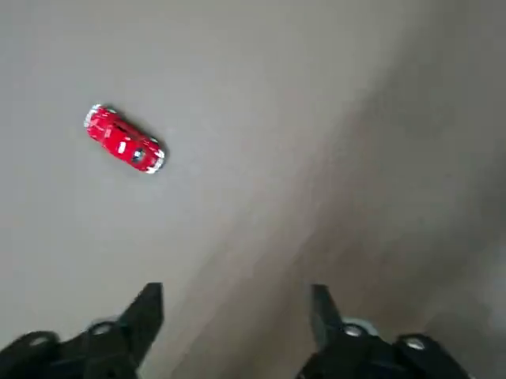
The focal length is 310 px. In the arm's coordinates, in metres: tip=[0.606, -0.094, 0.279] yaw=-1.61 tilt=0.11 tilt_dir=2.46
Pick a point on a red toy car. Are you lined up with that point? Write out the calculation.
Red toy car: at (137, 149)
Spot straight below the gripper: (265, 187)
Offset right in the image ≈ -0.165 m
Offset up in the image ≈ 0.055 m
Image right, in the arm's axes = (cos(yaw), sin(yaw)) = (cos(-1.61), sin(-1.61)) = (-0.039, -0.999)
Image up, in the arm's axes = (-sin(yaw), cos(yaw)) = (0.999, -0.039)
Move = offset right × image right + offset up × image up = -0.165 × (-0.039, -0.999) + 0.055 × (0.999, -0.039) = (0.061, 0.163) m
New position = tip + move = (0.606, -0.094) + (0.061, 0.163) = (0.667, 0.069) m
Distance to move = √(0.061² + 0.163²) = 0.174 m
Lined up (within 0.02 m)? 0.174 ≥ 0.02, so no
